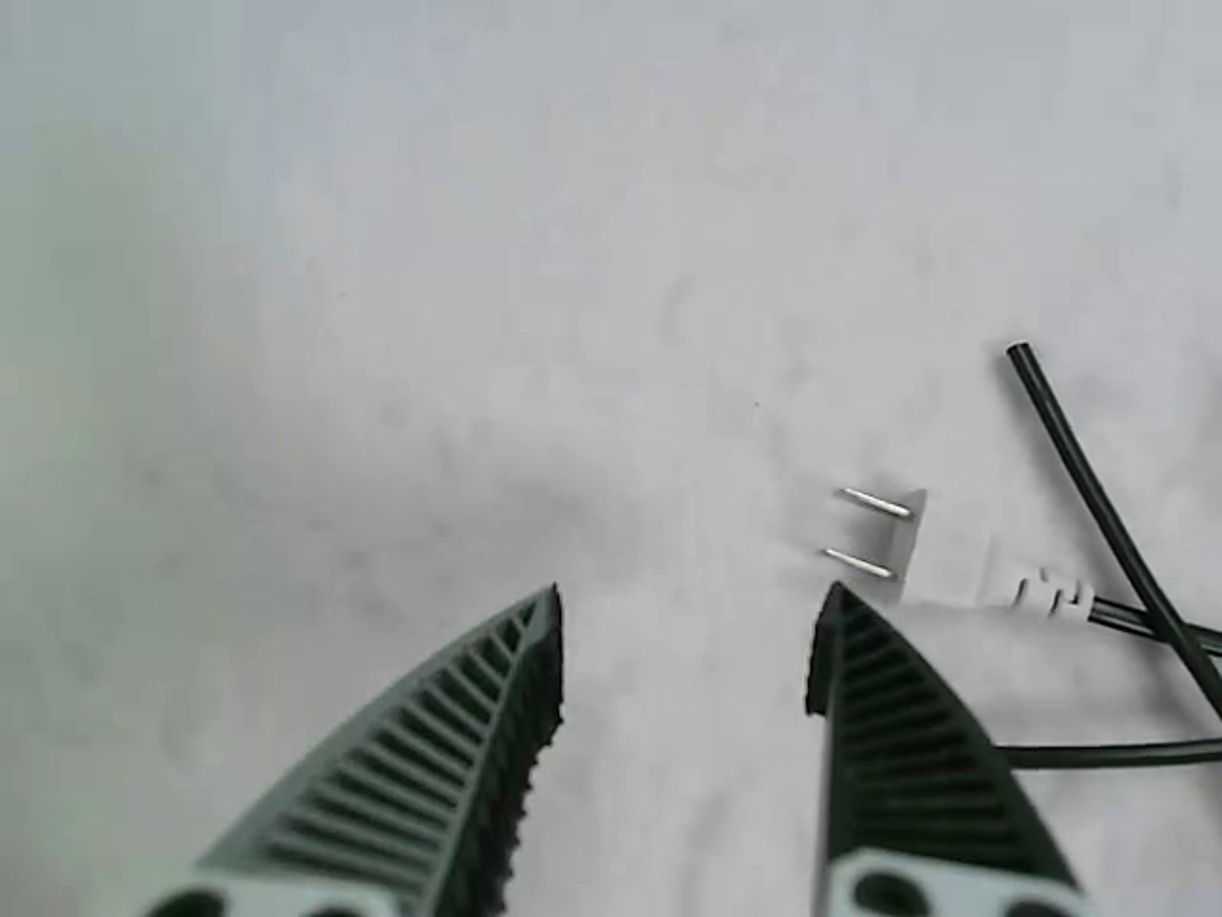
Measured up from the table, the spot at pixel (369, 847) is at 10.2 centimetres.
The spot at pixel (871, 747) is 8.4 centimetres above the table.
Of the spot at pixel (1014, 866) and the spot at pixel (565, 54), the spot at pixel (1014, 866) is higher.
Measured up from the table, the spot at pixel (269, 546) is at 0.0 centimetres.
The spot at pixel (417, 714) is 8.7 centimetres above the table.
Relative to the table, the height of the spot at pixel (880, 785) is 8.9 centimetres.
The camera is 18.6 centimetres above the table.
